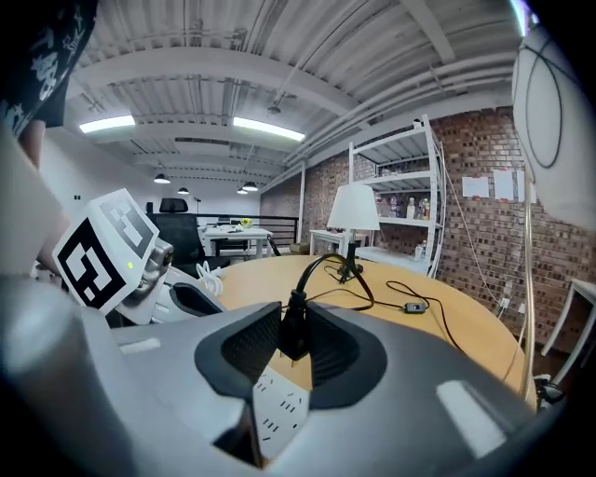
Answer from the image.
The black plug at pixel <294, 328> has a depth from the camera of 0.10 m.
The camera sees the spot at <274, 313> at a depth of 0.09 m.
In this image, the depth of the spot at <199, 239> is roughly 1.37 m.
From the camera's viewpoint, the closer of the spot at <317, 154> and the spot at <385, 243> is the spot at <385, 243>.
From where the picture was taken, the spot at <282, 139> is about 2.61 m away.
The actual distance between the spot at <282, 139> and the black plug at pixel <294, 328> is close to 3.26 m.
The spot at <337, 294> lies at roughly 0.39 m from the camera.
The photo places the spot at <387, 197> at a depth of 1.61 m.
